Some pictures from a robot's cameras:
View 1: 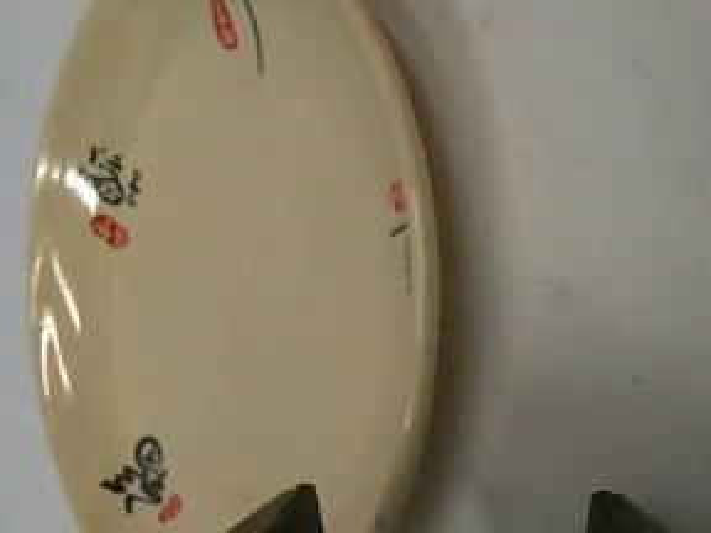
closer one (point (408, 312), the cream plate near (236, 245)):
point (408, 312)
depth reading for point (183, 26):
22.7 cm
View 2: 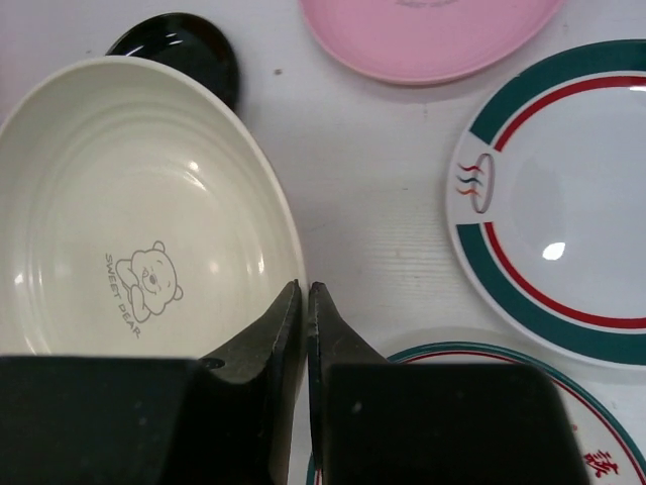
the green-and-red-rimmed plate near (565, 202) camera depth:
25.5 cm
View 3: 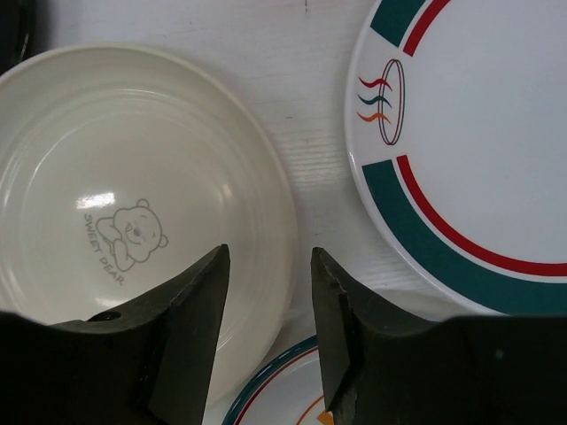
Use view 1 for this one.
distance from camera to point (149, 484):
24.3 cm
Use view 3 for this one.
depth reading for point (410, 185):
17.2 cm
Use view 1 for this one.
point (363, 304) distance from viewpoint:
18.2 cm
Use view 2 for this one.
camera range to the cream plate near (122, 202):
19.3 cm
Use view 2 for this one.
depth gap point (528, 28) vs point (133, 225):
8.4 cm
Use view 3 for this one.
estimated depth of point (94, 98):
19.7 cm
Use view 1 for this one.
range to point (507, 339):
16.0 cm
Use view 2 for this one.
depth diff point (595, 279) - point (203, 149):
7.3 cm
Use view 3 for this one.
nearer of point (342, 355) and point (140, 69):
point (342, 355)
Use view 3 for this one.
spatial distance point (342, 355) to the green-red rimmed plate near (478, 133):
14.9 cm
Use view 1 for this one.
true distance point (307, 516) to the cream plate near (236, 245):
9.2 cm
